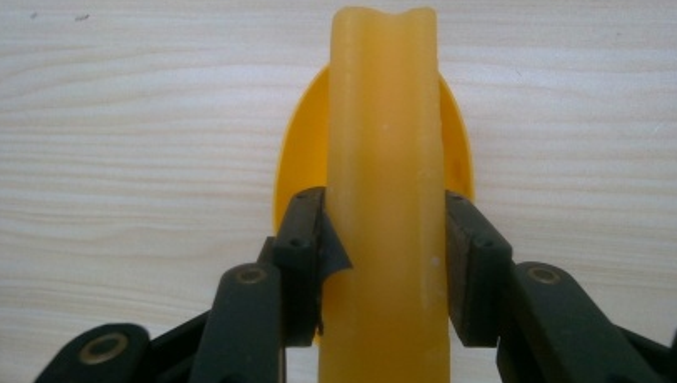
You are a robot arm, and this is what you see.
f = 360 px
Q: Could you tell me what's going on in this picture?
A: A black gripper with two jointed fingers is closed around a long, yellow-orange, slightly translucent bar. Behind the bar is a rounded, brighter yellow object, and the background is a pale surface with wood grain.
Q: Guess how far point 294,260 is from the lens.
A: 7.4 cm
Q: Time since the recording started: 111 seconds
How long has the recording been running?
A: It has been running for 111 seconds.
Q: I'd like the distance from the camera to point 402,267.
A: 8.3 cm
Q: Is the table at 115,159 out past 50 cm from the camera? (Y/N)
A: N
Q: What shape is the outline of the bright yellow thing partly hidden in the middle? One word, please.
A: Oval
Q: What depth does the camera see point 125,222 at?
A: 22.8 cm
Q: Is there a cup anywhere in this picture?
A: No, there's no cup.
